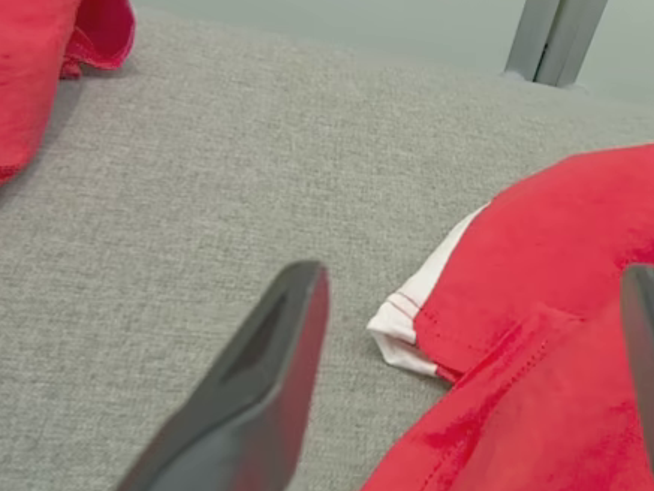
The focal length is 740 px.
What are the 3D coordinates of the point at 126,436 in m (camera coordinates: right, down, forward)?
(-0.048, 0.046, 0.186)

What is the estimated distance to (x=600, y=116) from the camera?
37.6 centimetres

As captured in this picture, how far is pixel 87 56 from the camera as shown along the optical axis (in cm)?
30.7

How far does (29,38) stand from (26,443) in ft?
0.467

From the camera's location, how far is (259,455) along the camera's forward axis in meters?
0.081

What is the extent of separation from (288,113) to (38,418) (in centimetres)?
16.7

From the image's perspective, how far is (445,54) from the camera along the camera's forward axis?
0.690m

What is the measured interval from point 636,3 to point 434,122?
0.433 metres

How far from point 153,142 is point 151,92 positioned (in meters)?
0.039

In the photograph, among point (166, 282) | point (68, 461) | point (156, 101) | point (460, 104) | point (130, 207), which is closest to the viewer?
point (68, 461)

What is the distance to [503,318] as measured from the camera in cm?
21.8

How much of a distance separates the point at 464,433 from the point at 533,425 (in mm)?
25

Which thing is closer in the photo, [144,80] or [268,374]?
[268,374]

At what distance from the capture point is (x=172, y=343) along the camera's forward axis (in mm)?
209

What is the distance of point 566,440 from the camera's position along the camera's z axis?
0.536 feet

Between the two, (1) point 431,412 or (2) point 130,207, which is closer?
(1) point 431,412

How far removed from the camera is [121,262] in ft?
0.753

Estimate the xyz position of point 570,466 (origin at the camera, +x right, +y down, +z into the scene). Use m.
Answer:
(0.056, 0.051, 0.162)

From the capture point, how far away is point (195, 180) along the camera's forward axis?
0.265 meters

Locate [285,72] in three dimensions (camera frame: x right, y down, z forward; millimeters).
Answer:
(-19, -81, 350)

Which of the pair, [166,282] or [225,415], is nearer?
[225,415]

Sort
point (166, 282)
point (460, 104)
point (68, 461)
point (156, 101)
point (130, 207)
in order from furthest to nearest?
point (460, 104), point (156, 101), point (130, 207), point (166, 282), point (68, 461)

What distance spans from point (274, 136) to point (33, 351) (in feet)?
0.422
